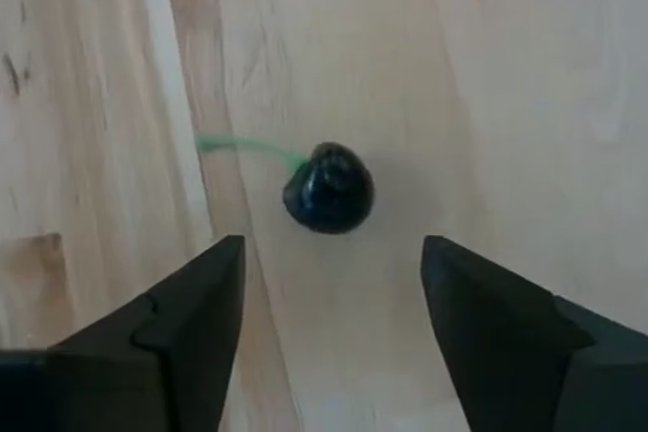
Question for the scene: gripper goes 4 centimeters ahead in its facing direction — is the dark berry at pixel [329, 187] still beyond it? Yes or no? no
